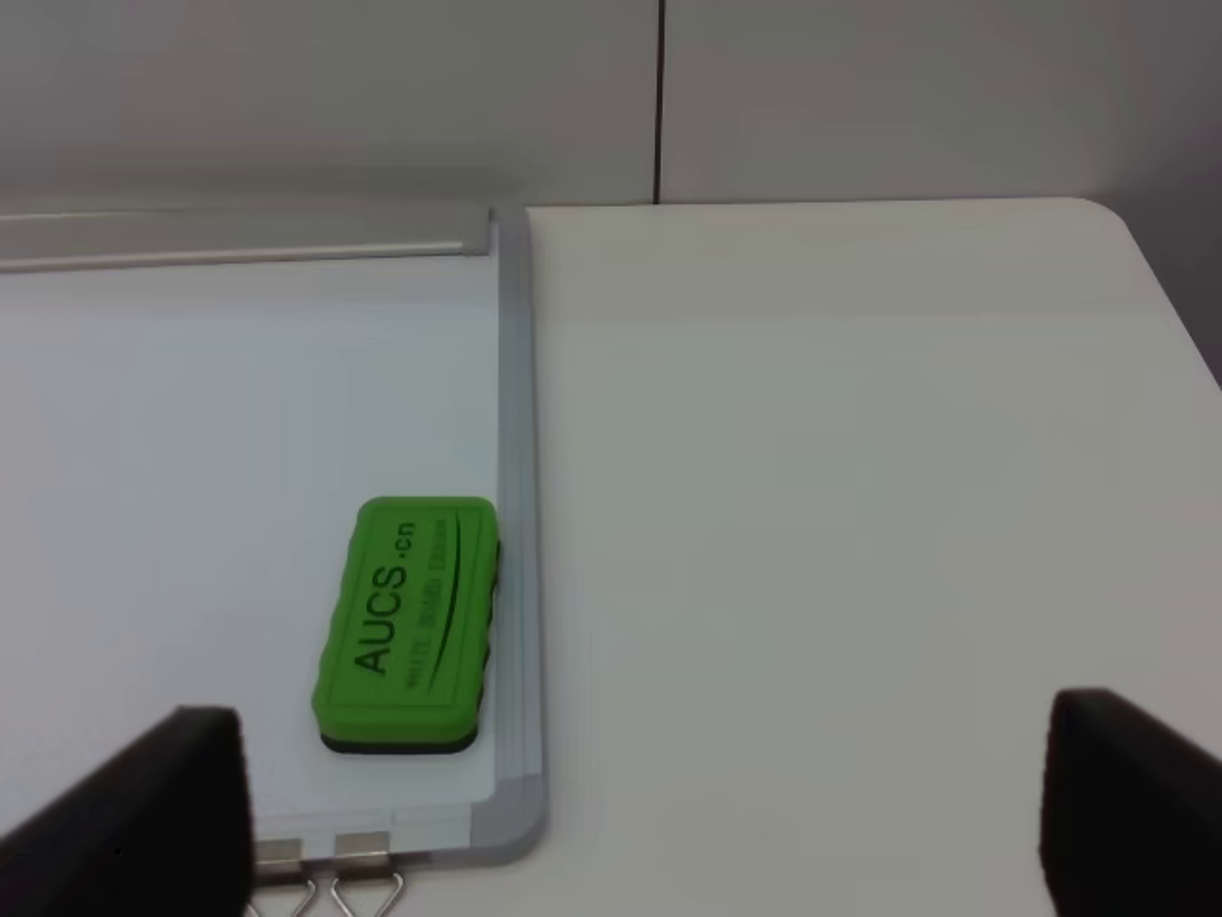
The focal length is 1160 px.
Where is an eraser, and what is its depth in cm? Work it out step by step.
Location: (409, 619)
Edges: (333, 614), (488, 633)
Size in pixels = sqrt((488 - 333)^2 + (633 - 614)^2) = 156 px
Real size: about 6.0 cm
Depth = focal length * real size / size in pixels = 1160 * 6.0 / 156 = 44.6 cm
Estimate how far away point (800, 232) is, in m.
0.663
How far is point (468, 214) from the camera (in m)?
0.668
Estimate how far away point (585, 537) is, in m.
0.500
